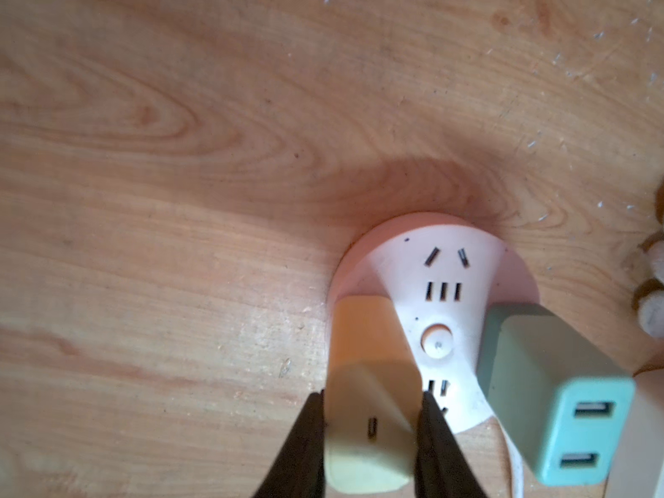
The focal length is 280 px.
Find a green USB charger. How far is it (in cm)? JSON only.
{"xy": [558, 393], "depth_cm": 9.4}
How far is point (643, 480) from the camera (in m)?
0.18
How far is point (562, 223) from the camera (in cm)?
15.2
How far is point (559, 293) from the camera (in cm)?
16.4
